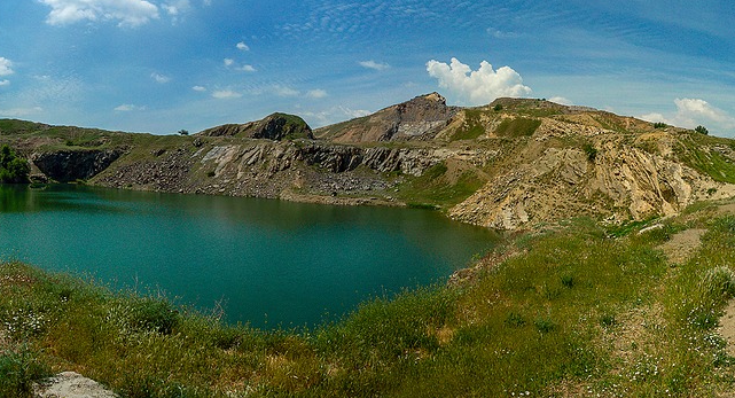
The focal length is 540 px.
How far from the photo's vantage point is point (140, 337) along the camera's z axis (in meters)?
14.0

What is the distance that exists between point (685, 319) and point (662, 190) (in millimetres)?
37572

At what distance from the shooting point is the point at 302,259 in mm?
41659

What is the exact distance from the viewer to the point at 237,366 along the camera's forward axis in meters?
14.1

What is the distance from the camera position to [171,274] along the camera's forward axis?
1279 inches

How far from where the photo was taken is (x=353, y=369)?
1475 centimetres

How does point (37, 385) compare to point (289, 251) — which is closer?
point (37, 385)

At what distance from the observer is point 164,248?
4238 cm

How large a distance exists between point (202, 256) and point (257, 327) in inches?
738

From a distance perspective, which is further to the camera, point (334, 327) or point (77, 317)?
point (334, 327)

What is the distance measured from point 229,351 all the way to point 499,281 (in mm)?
11345

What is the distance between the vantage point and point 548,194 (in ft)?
222

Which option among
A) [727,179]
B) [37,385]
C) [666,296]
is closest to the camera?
[37,385]

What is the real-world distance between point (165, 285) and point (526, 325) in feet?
66.4

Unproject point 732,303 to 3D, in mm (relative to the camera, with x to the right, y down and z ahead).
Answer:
(8798, 2650, 16496)

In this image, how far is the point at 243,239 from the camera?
52.6 meters

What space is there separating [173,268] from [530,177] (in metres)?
48.3

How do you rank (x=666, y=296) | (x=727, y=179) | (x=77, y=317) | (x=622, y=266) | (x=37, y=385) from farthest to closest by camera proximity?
(x=727, y=179)
(x=622, y=266)
(x=666, y=296)
(x=77, y=317)
(x=37, y=385)

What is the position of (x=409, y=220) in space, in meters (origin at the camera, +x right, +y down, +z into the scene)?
(4.37, 2.97, 75.64)

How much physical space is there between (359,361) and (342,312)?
454 inches

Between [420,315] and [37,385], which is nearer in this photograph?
[37,385]

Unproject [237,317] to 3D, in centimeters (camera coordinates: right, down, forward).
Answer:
(-624, 553, 2461)

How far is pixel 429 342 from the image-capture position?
17.1 metres
